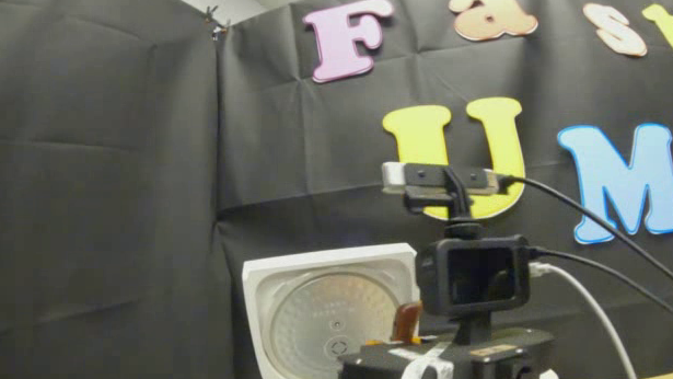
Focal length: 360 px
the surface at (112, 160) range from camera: 71.7 centimeters.
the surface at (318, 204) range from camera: 91.8 centimeters.
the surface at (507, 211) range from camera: 76.5 centimeters.
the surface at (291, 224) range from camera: 93.3 centimeters.
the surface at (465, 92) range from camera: 87.3 centimeters.
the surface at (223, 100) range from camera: 109.7 centimeters.
